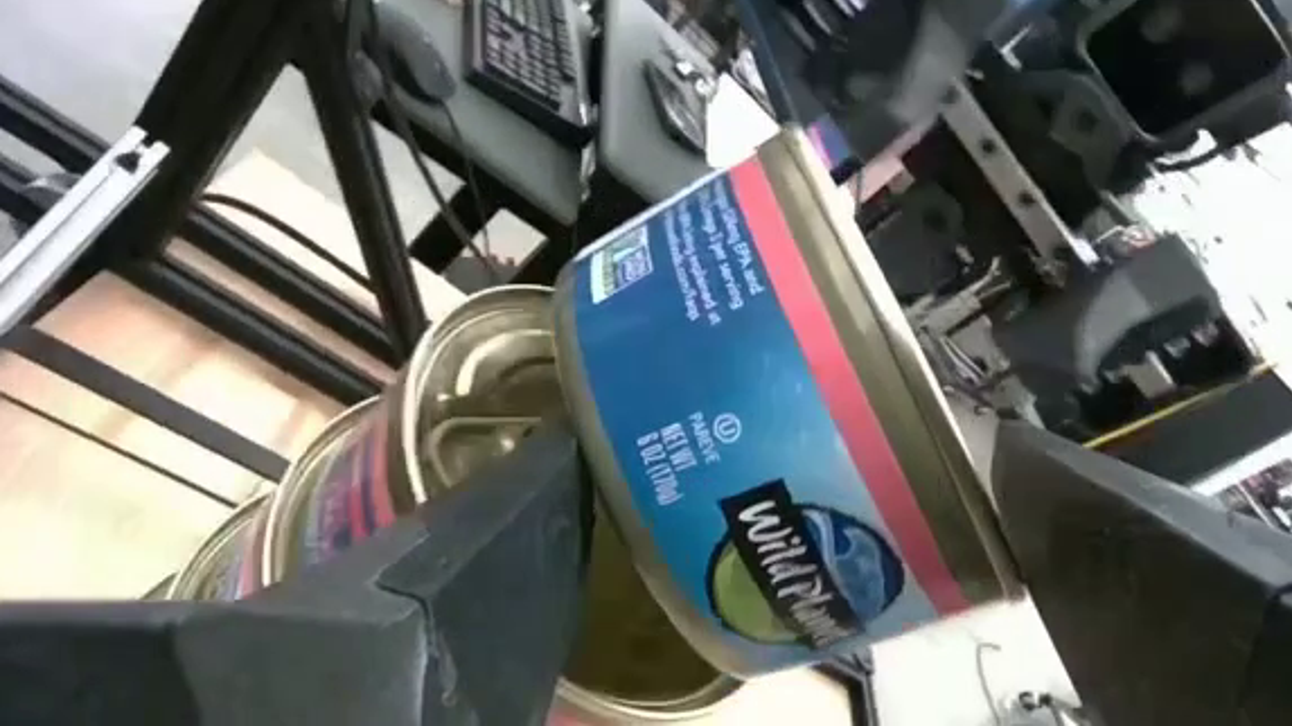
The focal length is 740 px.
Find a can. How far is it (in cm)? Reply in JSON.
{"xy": [790, 485], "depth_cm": 9.1}
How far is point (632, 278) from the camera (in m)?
0.100
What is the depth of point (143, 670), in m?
0.035
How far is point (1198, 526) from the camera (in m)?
0.071
